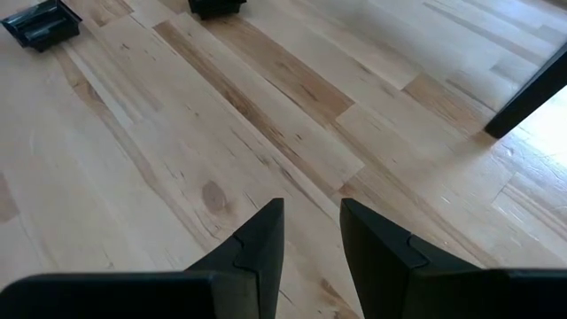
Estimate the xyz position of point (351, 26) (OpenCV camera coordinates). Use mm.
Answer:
(71, -152, 326)

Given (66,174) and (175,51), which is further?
(175,51)

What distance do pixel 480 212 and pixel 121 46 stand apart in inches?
14.81

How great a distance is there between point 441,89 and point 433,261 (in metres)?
0.26

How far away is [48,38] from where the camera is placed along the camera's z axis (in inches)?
11.76

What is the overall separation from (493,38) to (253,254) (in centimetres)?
37.8

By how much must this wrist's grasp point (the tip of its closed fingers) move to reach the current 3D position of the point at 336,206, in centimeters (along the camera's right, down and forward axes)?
(2.5, 1.8, 10.9)

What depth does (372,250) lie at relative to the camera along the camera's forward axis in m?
0.07

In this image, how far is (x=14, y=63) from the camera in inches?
11.61

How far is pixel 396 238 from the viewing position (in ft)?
0.23

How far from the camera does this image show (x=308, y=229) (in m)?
0.21

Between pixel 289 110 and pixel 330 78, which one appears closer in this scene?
pixel 289 110

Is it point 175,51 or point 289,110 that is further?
point 175,51

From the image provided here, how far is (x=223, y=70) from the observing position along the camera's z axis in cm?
29.0

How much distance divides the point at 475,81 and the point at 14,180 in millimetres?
421

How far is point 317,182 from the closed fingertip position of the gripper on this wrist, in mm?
120

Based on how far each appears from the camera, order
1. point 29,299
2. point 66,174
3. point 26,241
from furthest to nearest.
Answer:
point 66,174 > point 26,241 > point 29,299

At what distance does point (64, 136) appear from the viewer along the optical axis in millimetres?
250

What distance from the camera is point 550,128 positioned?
0.837ft

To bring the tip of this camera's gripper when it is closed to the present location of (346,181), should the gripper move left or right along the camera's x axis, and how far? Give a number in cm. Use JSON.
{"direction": "right", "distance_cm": 3.6}

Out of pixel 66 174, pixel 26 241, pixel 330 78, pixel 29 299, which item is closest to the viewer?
pixel 29 299

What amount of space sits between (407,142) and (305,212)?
0.361 feet

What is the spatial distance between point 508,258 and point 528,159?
0.09 meters

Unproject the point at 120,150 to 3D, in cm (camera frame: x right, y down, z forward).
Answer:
(-14.4, -0.8, 24.3)

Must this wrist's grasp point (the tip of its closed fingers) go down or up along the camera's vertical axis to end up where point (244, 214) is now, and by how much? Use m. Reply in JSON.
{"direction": "down", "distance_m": 0.023}

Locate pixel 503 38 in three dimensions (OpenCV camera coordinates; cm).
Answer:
(23.8, -13.4, 31.5)

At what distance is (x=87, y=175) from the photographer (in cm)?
23.1
